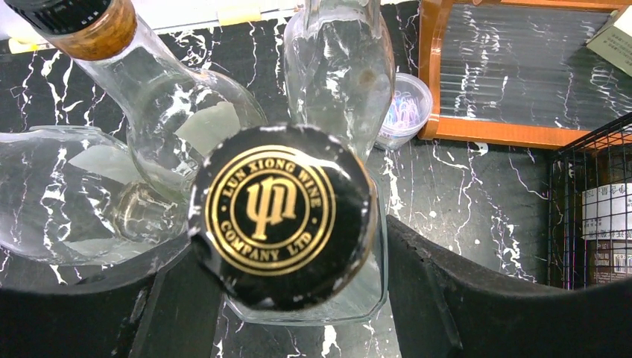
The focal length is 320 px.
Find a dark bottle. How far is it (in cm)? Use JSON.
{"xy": [284, 209], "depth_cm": 9.4}
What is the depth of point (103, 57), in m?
0.109
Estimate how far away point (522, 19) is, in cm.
36.8
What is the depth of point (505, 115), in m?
0.341
